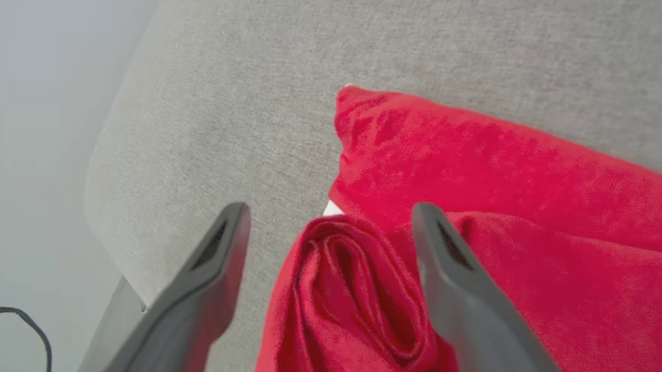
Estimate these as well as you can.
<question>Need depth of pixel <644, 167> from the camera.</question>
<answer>13.9 centimeters</answer>
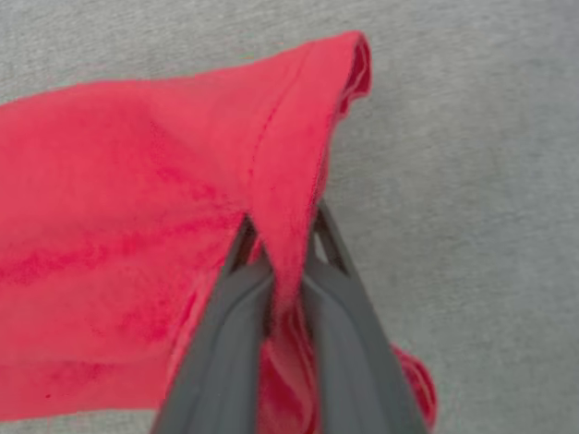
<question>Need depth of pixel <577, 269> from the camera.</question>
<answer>16.7 centimeters</answer>
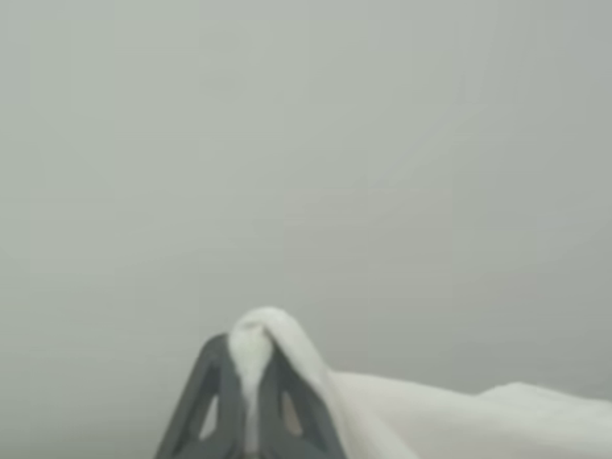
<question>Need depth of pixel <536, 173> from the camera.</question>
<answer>60.5 centimeters</answer>
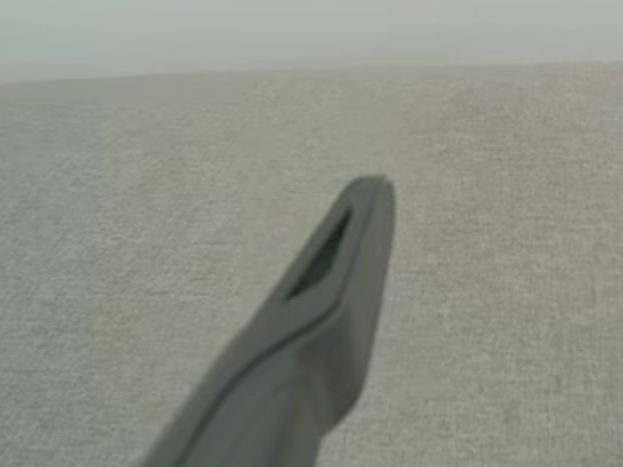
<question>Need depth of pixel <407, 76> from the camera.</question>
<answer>50.3 centimeters</answer>
